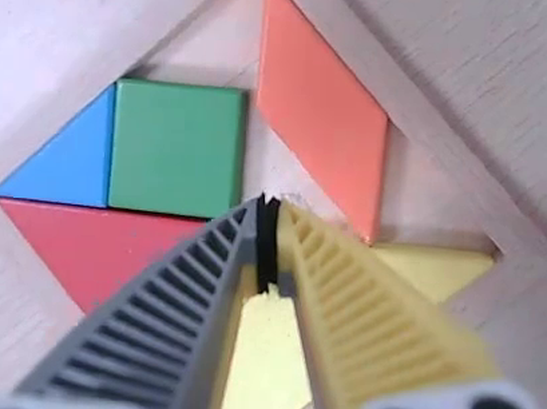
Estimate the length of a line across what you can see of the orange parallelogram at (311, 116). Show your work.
Physical span ~ 2.6 cm
Edge pixels: (282, 141), (356, 79)
Span in the image = sqrt((356 - 282)**2 + (141 - 79)**2) = 97 px
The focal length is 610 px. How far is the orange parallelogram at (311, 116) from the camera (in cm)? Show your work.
Depth = focal length * physical span / span in the image = 610 * 2.6 / 97 = 16.4 cm
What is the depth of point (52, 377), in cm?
7.9
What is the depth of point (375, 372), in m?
0.083
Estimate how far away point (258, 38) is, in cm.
16.9
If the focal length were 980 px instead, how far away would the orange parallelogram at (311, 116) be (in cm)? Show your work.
Depth = focal length * physical span / span in the image = 980 * 2.6 / 97 = 26.3 cm
